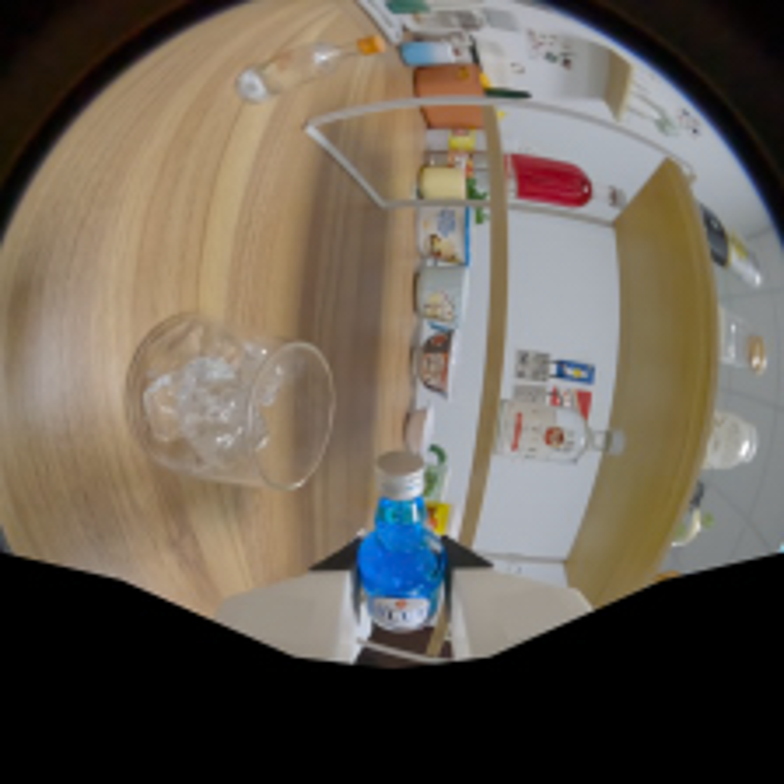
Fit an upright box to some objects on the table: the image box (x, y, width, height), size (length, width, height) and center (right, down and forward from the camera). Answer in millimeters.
- clear glass cup: [126, 315, 210, 175]; [74, 69, 76]; [-80, 7, 124] mm

